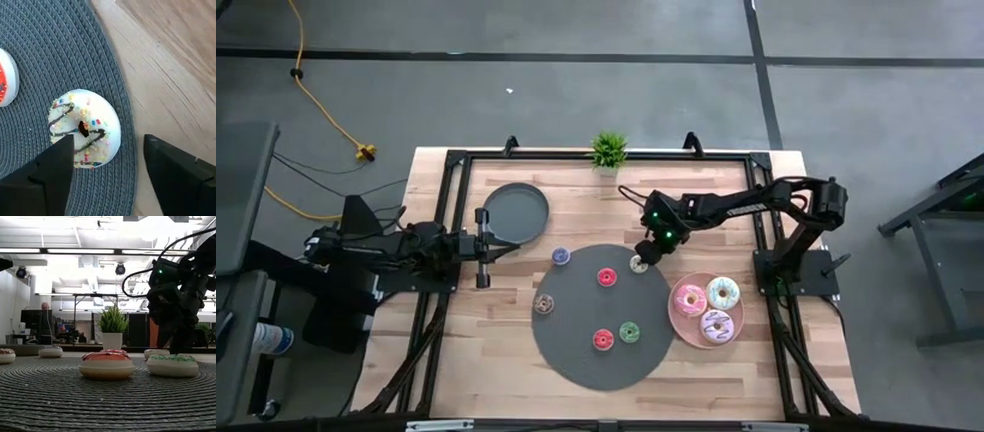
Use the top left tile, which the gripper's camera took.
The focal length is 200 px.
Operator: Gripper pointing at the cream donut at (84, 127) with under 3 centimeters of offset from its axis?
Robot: Yes
